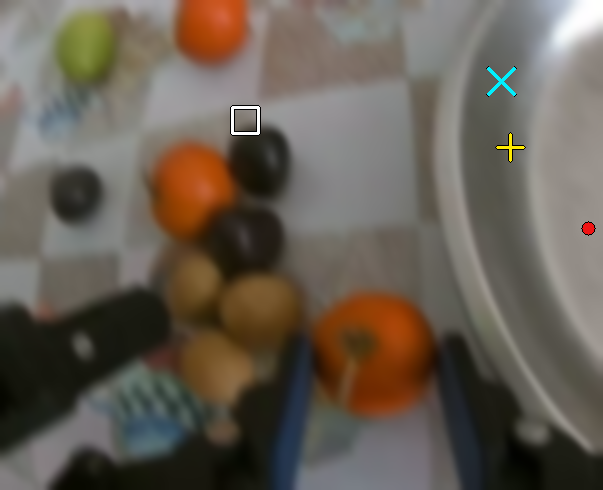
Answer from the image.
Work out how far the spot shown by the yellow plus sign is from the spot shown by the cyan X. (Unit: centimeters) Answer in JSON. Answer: {"estimate_cm": 2.3}
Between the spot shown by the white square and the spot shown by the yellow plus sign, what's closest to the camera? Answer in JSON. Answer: {"estimate": "spot shown by the yellow plus sign"}
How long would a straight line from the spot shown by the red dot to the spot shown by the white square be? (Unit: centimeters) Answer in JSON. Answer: {"estimate_cm": 14.4}
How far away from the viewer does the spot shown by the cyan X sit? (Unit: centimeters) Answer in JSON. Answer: {"estimate_cm": 13.5}
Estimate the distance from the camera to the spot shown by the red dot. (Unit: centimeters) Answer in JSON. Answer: {"estimate_cm": 12.8}
